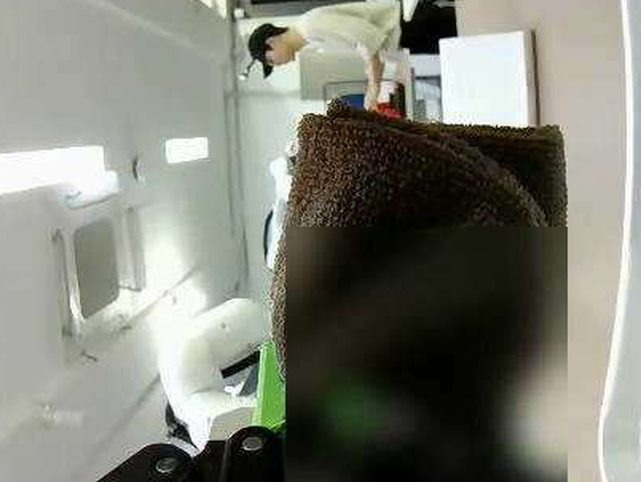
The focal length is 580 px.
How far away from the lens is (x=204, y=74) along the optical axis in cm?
452.4

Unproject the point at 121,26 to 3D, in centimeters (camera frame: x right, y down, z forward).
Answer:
(-118.1, -127.3, 317.4)

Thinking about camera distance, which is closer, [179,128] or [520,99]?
[520,99]

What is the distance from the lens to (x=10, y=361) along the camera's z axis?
2.205 metres

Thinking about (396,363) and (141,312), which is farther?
(141,312)

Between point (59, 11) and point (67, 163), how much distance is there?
0.765 metres

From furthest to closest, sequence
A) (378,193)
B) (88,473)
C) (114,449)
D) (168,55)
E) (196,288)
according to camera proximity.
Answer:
1. (196,288)
2. (168,55)
3. (114,449)
4. (88,473)
5. (378,193)

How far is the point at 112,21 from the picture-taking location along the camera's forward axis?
3045 mm

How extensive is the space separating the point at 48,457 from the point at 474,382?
284.9 cm

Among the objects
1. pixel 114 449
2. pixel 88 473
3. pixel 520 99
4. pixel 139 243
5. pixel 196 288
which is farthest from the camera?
pixel 196 288

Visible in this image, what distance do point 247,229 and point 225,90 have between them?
1.328 m

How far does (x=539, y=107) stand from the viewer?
0.559 metres

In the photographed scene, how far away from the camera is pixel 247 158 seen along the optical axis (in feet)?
17.455

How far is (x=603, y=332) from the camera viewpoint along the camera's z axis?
413 mm

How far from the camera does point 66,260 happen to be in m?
2.653

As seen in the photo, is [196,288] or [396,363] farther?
[196,288]

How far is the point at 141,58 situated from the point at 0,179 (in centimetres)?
157.5

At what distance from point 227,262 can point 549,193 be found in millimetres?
5014

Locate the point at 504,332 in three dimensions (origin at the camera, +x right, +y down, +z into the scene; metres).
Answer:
(0.030, 0.015, 0.090)

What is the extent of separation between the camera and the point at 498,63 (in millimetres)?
579

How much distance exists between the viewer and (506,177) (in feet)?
0.406

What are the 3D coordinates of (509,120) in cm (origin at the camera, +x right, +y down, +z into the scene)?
(19.9, -12.4, 58.1)

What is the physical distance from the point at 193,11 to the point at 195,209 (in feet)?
5.184
